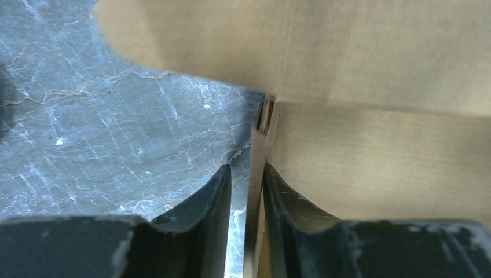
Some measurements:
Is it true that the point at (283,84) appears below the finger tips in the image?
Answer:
No
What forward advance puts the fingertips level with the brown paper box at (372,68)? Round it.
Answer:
2 centimetres
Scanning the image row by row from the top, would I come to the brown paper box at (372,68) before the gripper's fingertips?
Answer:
Yes
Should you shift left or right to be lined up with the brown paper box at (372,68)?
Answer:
Right
